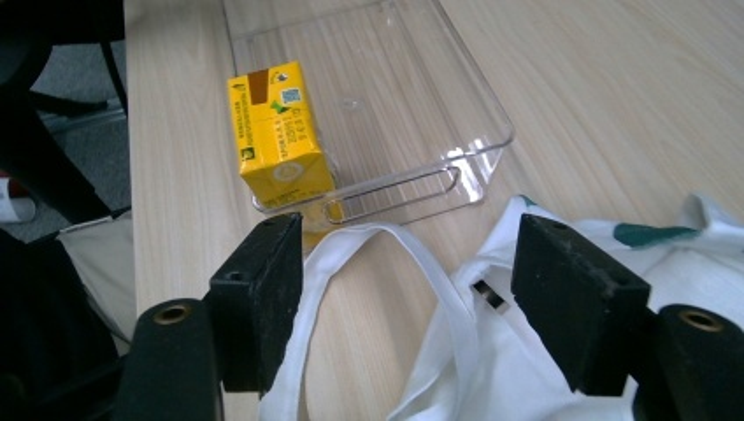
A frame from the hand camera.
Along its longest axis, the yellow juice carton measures 7 cm.
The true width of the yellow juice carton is 4 cm.
